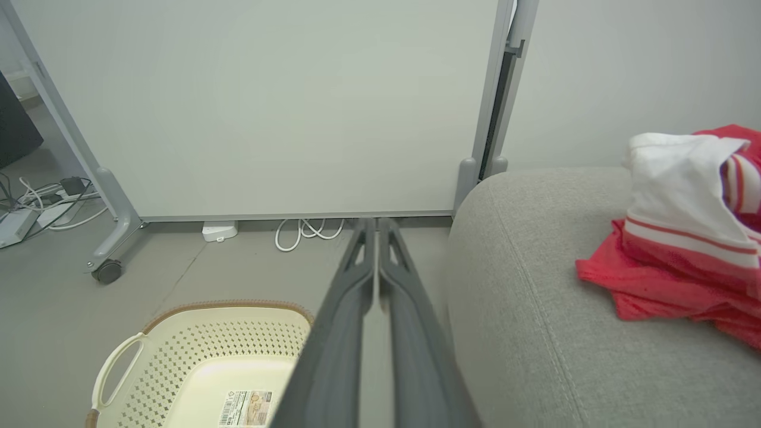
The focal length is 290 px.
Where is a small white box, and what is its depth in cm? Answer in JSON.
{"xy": [217, 230], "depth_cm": 84.7}
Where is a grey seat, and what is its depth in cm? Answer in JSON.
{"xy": [566, 367], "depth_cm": 21.9}
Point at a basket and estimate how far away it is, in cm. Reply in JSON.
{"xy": [204, 379], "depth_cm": 52.7}
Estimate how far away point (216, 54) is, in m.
0.573
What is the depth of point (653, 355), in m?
0.202
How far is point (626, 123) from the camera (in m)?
0.654
